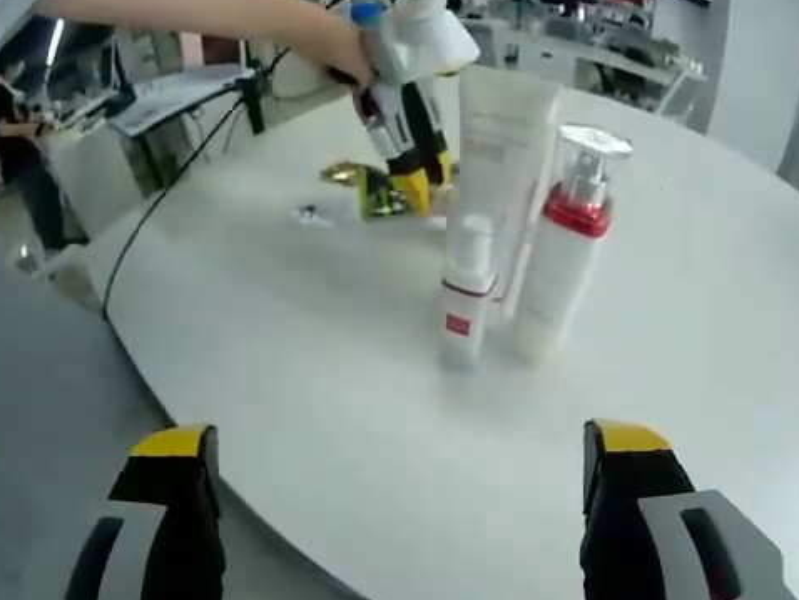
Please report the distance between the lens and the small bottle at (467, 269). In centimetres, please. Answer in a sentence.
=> Its depth is about 18.5 cm.
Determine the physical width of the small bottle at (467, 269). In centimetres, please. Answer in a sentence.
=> My estimate is 2.6 cm.
